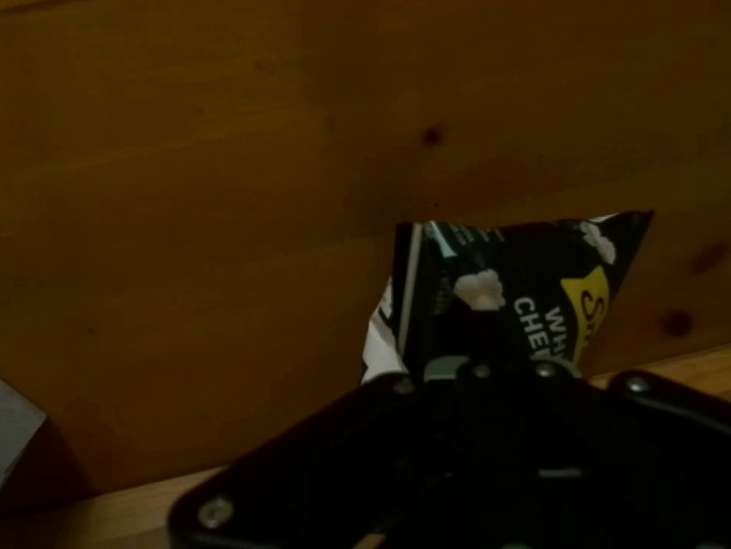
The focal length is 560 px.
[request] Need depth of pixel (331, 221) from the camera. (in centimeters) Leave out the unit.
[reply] 33.8
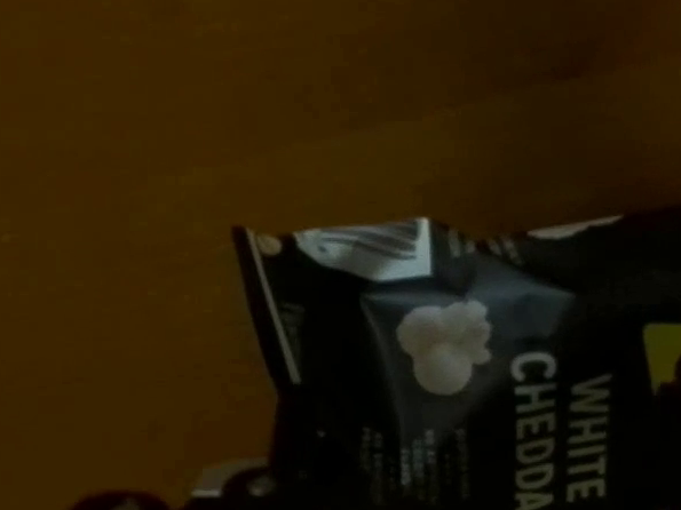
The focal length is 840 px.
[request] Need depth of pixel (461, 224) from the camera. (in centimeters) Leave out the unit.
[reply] 19.8
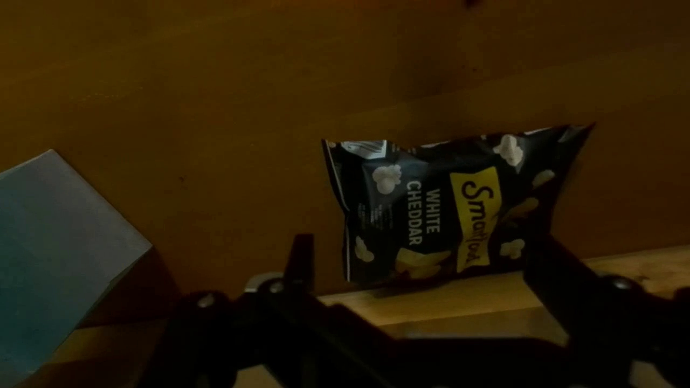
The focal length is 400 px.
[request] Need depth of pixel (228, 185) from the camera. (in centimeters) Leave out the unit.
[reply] 30.5
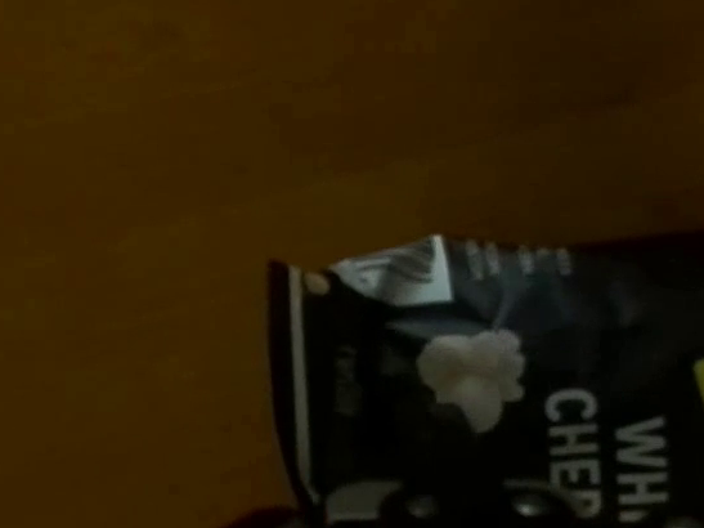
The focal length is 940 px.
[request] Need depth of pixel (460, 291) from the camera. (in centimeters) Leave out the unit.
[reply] 16.9
